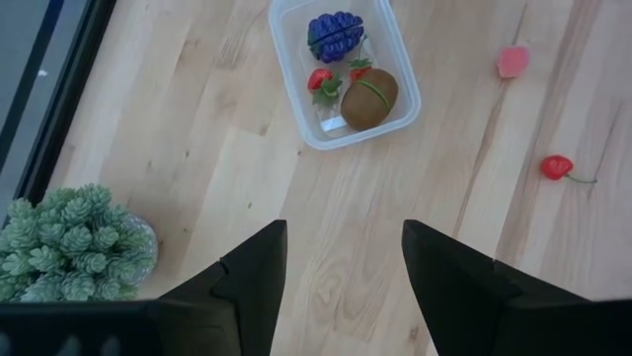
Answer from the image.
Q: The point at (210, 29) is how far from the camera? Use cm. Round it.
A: 40 cm
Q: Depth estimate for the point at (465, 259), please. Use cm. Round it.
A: 7 cm
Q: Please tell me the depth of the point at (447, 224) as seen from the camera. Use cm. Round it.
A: 35 cm
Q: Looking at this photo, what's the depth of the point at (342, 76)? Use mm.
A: 371 mm
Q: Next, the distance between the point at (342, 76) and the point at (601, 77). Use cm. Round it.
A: 28 cm
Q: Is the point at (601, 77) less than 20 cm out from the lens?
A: no
